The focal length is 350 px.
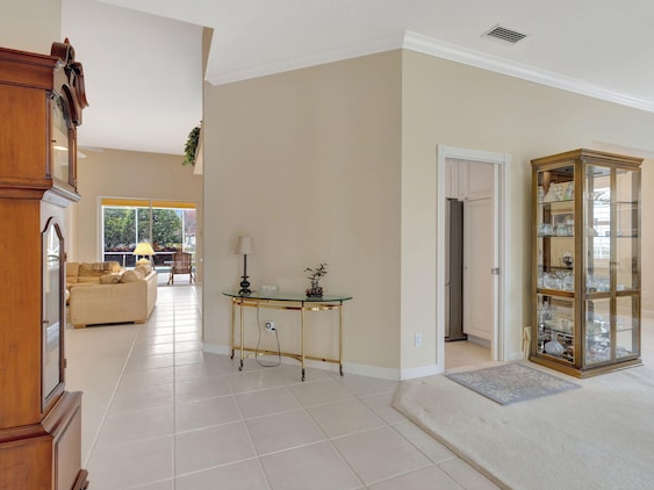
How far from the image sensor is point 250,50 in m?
3.55

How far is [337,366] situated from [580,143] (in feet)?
13.2

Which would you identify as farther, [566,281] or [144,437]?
[566,281]

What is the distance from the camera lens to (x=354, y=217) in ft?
11.7

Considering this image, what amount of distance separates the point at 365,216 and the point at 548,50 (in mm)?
2493

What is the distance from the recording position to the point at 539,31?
3.25 metres

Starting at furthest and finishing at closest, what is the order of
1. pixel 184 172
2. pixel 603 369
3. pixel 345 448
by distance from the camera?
pixel 184 172 > pixel 603 369 > pixel 345 448

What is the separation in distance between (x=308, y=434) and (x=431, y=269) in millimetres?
1938

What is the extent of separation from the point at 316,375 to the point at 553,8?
151 inches

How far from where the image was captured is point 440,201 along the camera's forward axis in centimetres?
357

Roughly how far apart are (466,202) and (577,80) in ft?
6.10

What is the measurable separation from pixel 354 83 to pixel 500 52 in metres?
1.54

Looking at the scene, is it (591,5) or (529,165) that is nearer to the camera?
(591,5)

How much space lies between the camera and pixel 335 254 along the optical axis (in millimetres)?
3656

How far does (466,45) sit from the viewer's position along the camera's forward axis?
3514 mm

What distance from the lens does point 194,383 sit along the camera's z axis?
3.30 metres

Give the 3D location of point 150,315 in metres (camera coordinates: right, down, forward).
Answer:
(-3.14, 1.25, 6.23)

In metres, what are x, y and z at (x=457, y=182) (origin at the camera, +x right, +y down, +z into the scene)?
(1.80, -0.86, 4.91)

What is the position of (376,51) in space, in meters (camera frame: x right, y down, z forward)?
(0.49, -1.90, 3.47)

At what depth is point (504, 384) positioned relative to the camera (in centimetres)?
328

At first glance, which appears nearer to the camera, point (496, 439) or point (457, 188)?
point (496, 439)

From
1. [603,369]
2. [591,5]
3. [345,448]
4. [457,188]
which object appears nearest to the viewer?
[345,448]

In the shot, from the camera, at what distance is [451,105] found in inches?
143
